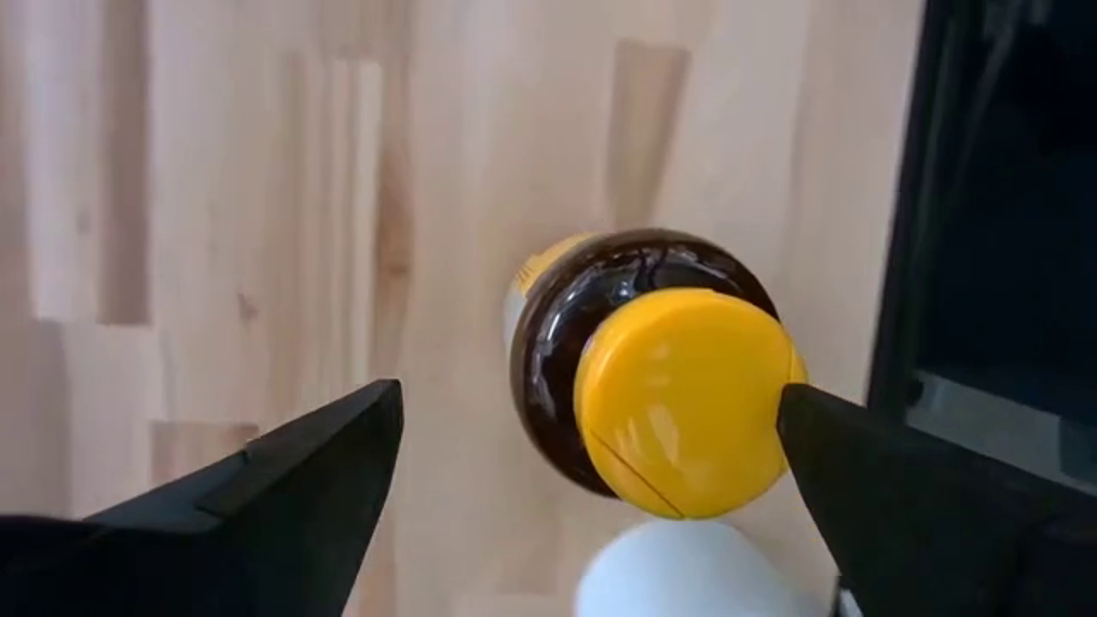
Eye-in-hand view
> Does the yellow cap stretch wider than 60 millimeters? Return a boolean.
false
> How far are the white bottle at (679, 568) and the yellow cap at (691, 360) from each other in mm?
191 millimeters
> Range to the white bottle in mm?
257 millimeters
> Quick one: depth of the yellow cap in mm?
104 millimeters
